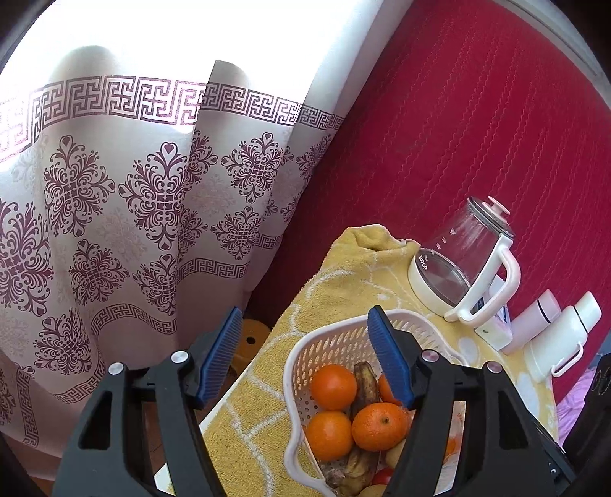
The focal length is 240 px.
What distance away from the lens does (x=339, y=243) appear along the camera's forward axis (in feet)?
1.277

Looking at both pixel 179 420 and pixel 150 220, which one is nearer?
pixel 179 420

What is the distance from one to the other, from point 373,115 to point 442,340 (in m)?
0.764

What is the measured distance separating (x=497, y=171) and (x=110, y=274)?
1.068m

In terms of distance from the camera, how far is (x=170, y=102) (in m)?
0.177

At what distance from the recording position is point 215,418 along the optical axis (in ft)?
0.463

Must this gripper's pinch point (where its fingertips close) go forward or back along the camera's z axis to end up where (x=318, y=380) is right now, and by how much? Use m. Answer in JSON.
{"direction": "forward", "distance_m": 0.034}

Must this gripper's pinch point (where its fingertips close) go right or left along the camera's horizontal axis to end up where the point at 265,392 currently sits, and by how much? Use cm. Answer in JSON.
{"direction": "left", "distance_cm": 3.2}

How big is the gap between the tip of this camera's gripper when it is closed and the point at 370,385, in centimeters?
10.3

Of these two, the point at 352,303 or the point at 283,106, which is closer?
the point at 352,303

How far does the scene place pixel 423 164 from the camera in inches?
26.13

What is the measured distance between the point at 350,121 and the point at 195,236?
643 millimetres

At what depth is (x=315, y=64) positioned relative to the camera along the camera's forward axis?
0.423 meters

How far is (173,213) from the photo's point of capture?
0.267 metres

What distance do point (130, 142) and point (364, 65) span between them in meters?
0.736

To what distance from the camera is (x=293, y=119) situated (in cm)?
39.9

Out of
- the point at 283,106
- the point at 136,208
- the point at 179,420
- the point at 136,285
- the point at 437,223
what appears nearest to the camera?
the point at 179,420

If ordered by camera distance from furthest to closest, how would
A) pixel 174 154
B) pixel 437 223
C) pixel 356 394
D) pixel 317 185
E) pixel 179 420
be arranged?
pixel 317 185 → pixel 437 223 → pixel 174 154 → pixel 356 394 → pixel 179 420

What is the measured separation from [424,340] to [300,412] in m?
0.138

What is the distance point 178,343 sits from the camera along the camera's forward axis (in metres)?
0.453

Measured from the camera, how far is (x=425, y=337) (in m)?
0.200

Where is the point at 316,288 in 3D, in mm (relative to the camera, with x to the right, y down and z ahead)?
(15, 43, 269)

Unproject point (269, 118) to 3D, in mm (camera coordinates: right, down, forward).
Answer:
(-60, -238, 373)

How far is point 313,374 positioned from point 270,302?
94.2 centimetres

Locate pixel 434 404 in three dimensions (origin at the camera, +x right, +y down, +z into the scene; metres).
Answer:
(0.039, 0.046, 0.051)

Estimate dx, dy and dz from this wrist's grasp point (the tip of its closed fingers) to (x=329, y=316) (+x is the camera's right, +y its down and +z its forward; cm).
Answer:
(3.0, 3.8, 12.2)
